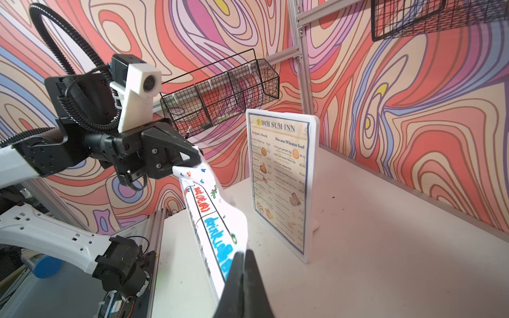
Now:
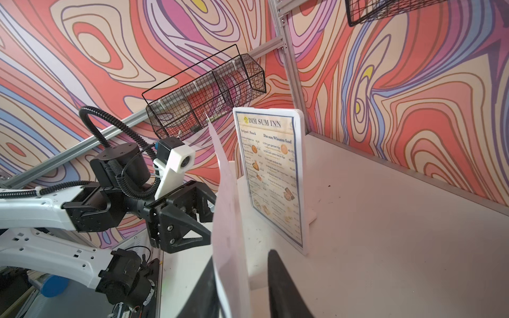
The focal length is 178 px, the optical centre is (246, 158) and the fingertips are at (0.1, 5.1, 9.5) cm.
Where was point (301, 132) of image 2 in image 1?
[316, 139]
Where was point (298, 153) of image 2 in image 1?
[310, 158]
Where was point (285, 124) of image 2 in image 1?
[300, 129]
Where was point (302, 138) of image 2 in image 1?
[316, 145]
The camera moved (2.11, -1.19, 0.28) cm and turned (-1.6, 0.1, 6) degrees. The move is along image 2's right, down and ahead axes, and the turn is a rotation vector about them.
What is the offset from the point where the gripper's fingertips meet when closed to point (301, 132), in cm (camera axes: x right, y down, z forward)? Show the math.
Match in image 1: (316, 139)
Lens distortion: small
Corrected for the turn = (316, 139) rotated by (1.6, -0.1, -6) degrees = (313, 127)
Parallax in x = 313 - 301 = 12 px
Pixels from centre = 313 - 246 = 67 px
Depth = (focal length · move right - pixels from centre · move ahead) / parallax = (178 · 2.11 - 67 · 0.28) / 12 = (375.58 - 18.76) / 12 = 356.82 / 12 = 29.7 cm
Right of the camera ≈ 9.4 cm
Down from the camera ≈ -4.1 cm
From the fingertips = (right, down, depth) - fingertips = (9.4, -4.1, 29.7) - (0.1, 5.1, 9.5) = (9.3, -9.2, 20.2) cm
Between the fingers? no
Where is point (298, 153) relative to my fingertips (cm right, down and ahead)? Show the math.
Match in image 1: (310, 158)
Lens distortion: small
Corrected for the turn = (310, 158) rotated by (1.6, -0.1, -6) degrees = (309, 146)
Parallax in x = 309 - 298 = 11 px
Pixels from centre = 309 - 246 = 63 px
Depth = (focal length · move right - pixels from centre · move ahead) / parallax = (178 · 2.11 - 63 · 0.28) / 11 = (375.58 - 17.64) / 11 = 357.94 / 11 = 32.5 cm
Right of the camera = (x - centre x) · depth / focal length = (298 - 246) · 32.5 / 178 = 9.5 cm
Down from the camera = (y - centre y) · depth / focal length = (153 - 158) · 32.5 / 178 = -0.9 cm
From the fingertips = (right, down, depth) - fingertips = (9.5, -0.9, 32.5) - (0.1, 5.1, 9.5) = (9.4, -6.0, 23.0) cm
Between the fingers? no
